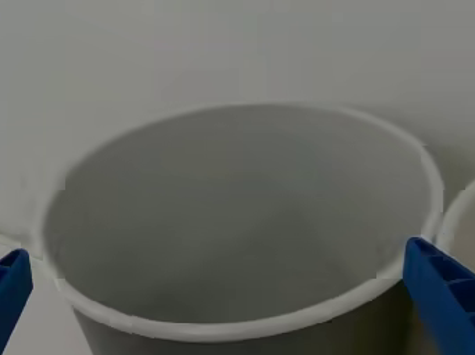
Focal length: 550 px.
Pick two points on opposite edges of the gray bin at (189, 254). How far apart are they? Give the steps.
True span ≈ 14.3 cm
Edges: (81, 325), (406, 325)
Span in pixels = 406 − 81 = 325 px
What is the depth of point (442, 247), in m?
0.219
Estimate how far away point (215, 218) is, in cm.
38.7
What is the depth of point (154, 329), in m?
0.202
